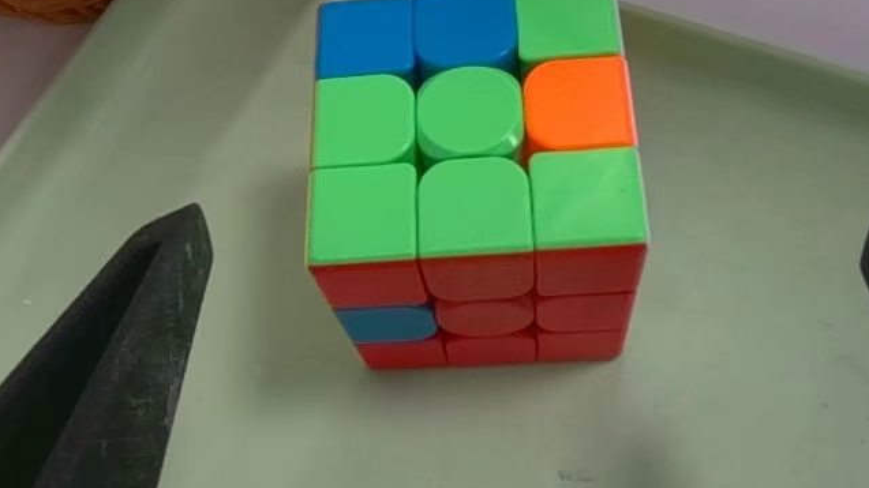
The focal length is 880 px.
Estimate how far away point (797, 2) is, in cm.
22.7
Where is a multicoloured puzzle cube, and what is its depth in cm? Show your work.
Pixel: (476, 240)
Endpoints: (310, 183), (638, 166)
Apparent span = sqrt((638 - 310)^2 + (183 - 166)^2) = 328 px
True span ≈ 5.5 cm
Distance from the camera = focal length * true span / apparent span = 880 * 5.5 / 328 = 14.8 cm
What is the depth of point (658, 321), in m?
0.19
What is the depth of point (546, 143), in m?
0.15
